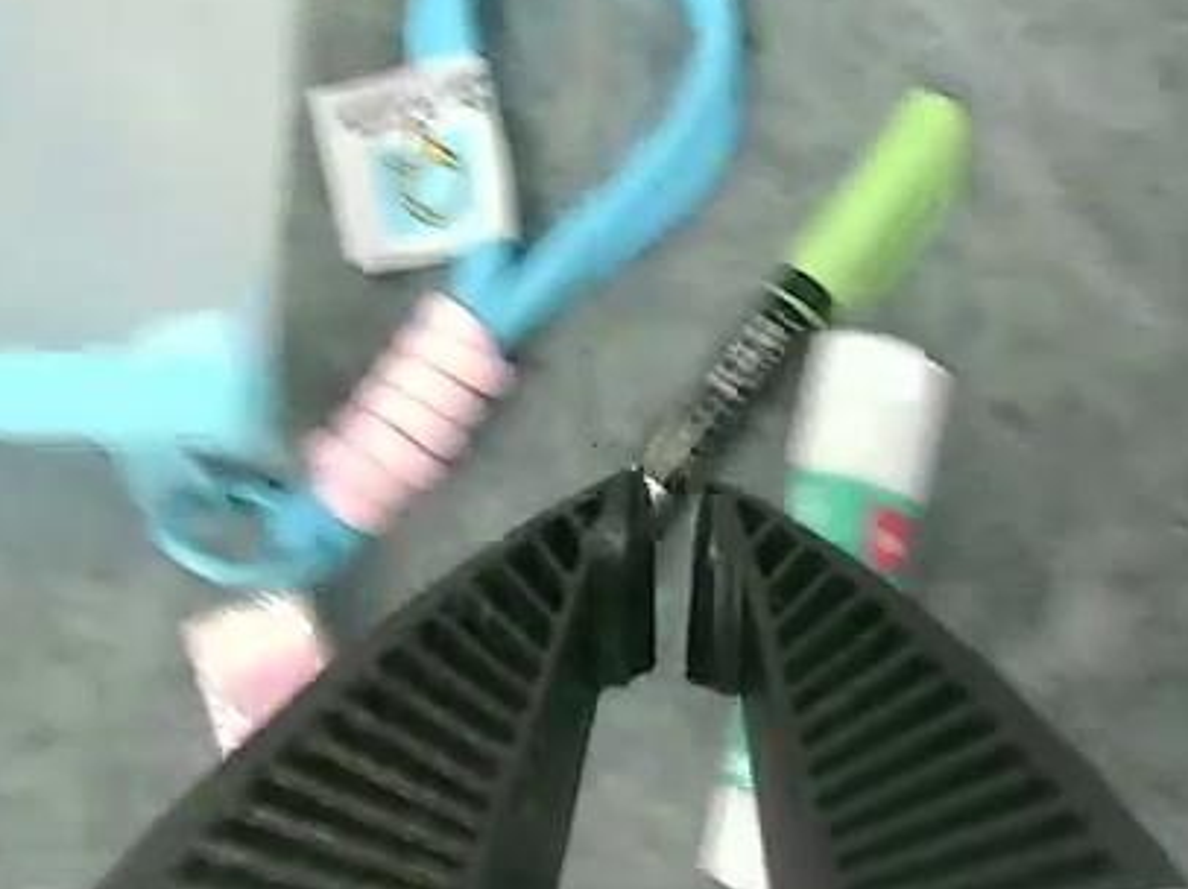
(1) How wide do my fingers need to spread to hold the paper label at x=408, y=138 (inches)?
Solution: Approximately 1.1 inches.
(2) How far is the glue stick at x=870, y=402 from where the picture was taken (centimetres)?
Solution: The depth is 20.3 centimetres.
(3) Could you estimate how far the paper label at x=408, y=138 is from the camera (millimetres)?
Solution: Estimated at 215 millimetres.
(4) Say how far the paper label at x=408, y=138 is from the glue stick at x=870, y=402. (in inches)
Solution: My estimate is 3.4 inches.
